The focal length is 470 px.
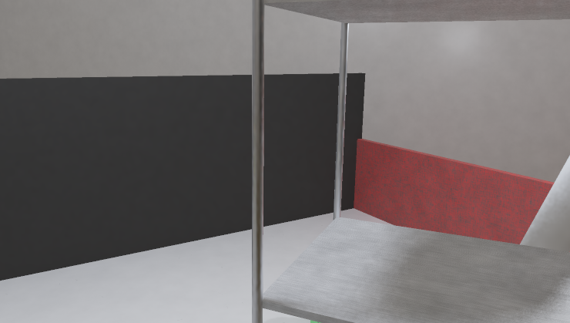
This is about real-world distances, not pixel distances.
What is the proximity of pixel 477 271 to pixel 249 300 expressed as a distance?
0.586m

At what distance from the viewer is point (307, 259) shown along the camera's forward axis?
534 mm

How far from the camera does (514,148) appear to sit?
8.192 feet

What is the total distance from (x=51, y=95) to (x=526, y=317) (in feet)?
3.281

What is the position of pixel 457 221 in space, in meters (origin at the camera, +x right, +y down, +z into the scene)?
(0.456, 0.158, 1.255)

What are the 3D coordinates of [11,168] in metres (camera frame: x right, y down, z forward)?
(-0.602, 0.015, 1.023)

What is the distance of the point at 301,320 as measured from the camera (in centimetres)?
92.5

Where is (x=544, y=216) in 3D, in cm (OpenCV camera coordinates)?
(36.1, 7.6, 66.4)

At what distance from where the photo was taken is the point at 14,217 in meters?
1.044

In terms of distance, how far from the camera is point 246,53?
2.729 metres

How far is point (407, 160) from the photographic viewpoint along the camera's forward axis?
54.42 inches

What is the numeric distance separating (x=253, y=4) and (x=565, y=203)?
510mm

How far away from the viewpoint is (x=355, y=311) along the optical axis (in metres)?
0.428

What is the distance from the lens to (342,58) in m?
0.624

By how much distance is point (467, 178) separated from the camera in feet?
3.986
